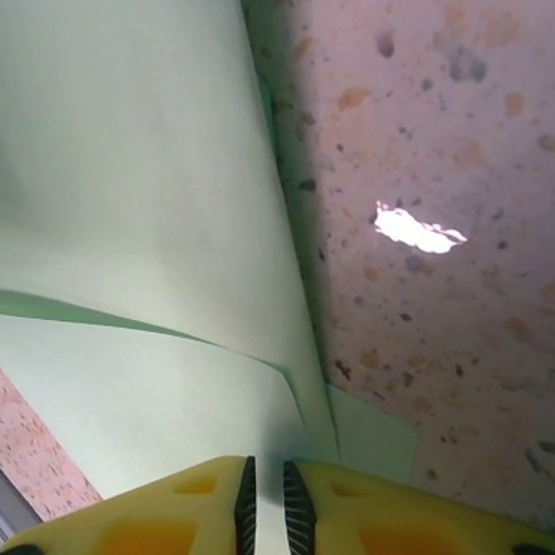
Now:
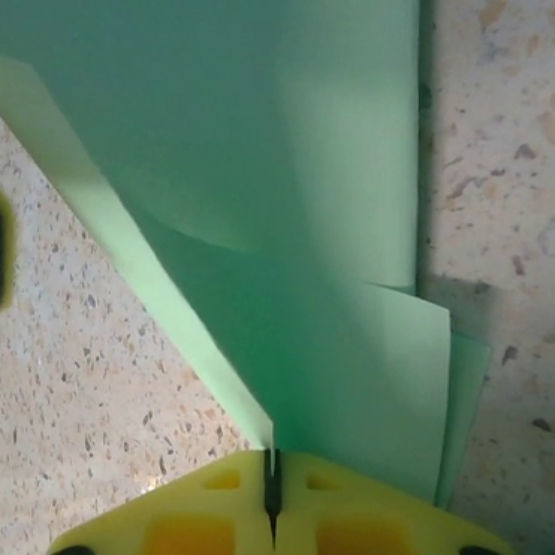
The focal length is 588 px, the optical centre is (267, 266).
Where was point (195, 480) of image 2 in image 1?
on the gripper
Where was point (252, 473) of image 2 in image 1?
on the gripper
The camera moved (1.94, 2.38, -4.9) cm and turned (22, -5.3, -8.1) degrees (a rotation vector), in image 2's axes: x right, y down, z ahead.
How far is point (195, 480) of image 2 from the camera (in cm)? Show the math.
Same point in image 1: it moves with the camera, so can't triangulate
Depth by eye ≈ 7.8 cm
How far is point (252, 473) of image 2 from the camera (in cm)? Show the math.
Same point in image 1: it moves with the camera, so can't triangulate
Depth by eye ≈ 8.1 cm
